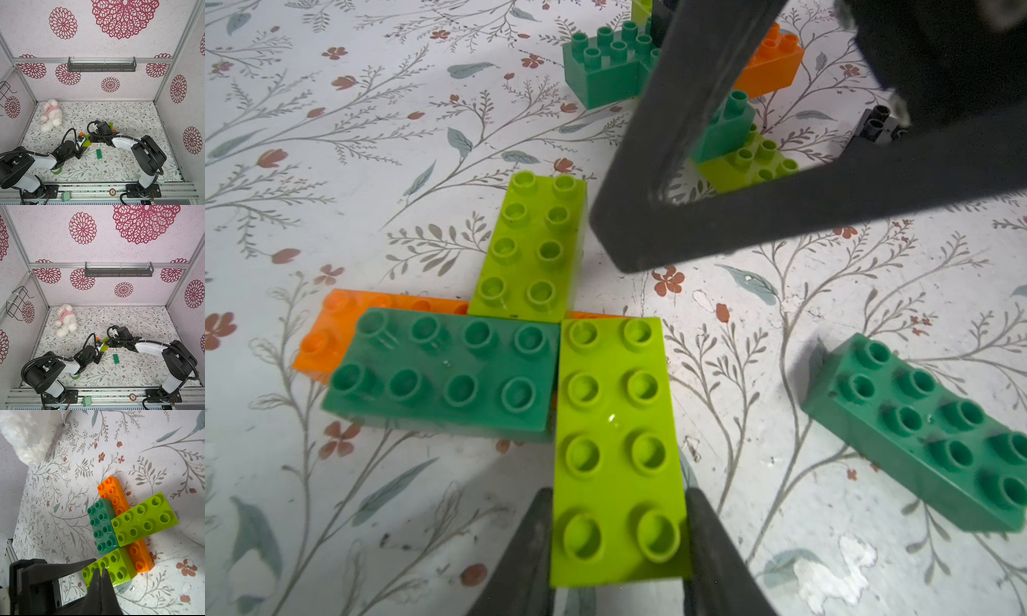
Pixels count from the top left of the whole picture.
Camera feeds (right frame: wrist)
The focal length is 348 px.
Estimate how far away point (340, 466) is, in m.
0.12
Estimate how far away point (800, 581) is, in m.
0.11
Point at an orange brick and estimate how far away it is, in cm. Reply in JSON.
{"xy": [324, 334], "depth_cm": 11.8}
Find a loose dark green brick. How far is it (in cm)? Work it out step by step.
Location: (924, 432)
Opposite edges: (900, 482), (955, 394)
Apparent size = sqrt((955 - 900)**2 + (482 - 394)**2) = 104 px
Actual size ~ 3.6 cm
Distance from the camera = focal length * actual size / apparent size = 348 * 3.6 / 104 = 12.0 cm
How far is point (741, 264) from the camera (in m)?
0.17
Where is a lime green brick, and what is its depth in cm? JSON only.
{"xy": [620, 432], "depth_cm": 8.6}
